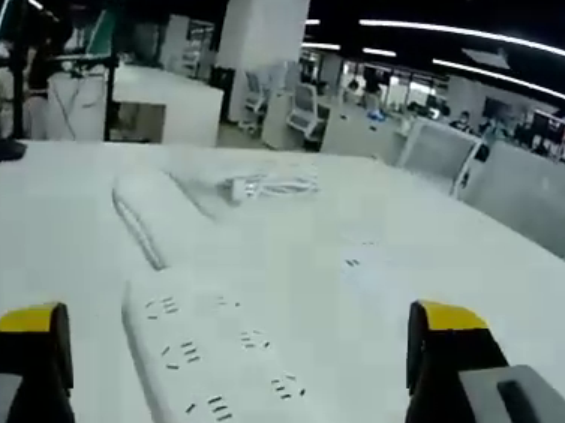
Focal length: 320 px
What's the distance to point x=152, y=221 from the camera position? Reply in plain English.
Roughly 14.0 inches.

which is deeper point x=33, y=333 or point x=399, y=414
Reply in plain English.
Point x=399, y=414 is further away.

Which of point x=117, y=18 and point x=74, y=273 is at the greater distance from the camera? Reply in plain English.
Farther: point x=117, y=18

